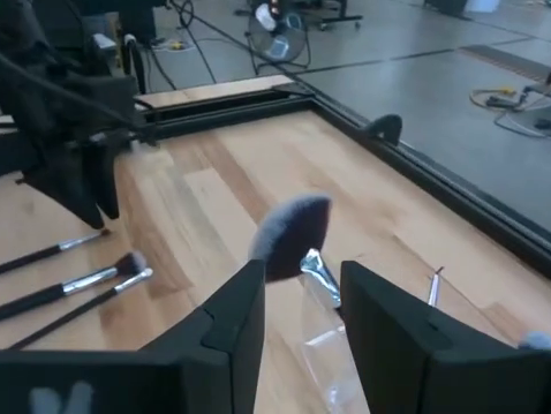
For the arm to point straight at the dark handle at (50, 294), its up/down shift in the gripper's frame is 13.0cm down.
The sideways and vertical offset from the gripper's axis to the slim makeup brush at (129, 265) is 14.3cm left and 12.3cm down.
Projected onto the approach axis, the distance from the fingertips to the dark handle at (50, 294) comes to 18.2cm.
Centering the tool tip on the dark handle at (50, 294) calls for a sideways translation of 20.0cm left.
